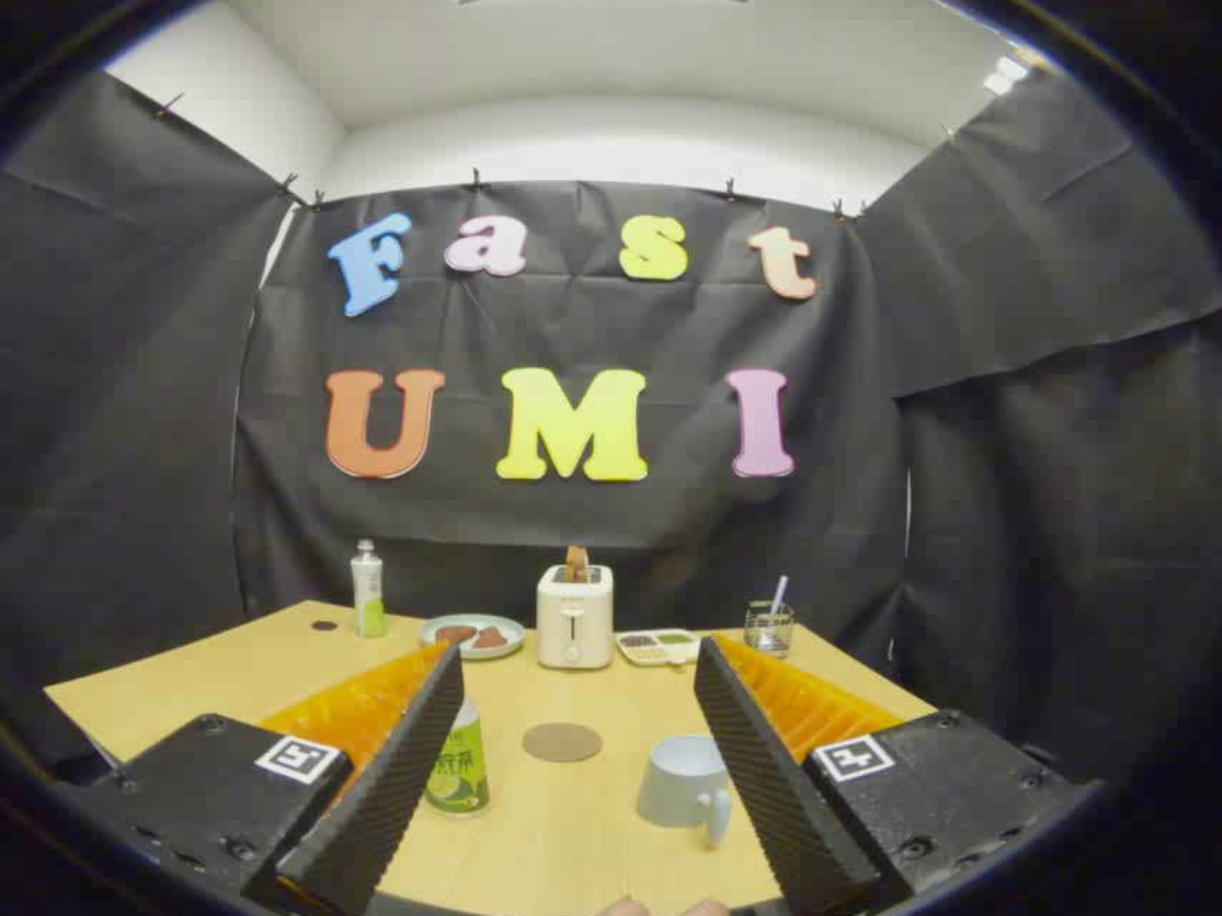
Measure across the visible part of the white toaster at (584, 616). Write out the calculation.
True span ≈ 12.3 cm
Endpoints: (537, 615), (613, 617)
Span in pixels = √((613 - 537)² + (617 - 615)²) = 76 px
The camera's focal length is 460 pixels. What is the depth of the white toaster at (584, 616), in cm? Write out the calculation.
Depth = focal length × true span / span in pixels = 460 × 12.3 / 76 = 74.4 cm
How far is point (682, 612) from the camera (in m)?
0.996
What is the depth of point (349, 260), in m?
1.097
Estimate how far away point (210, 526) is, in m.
0.861
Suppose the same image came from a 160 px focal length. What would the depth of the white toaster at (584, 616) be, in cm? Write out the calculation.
Depth = focal length × true span / span in pixels = 160 × 12.3 / 76 = 25.9 cm
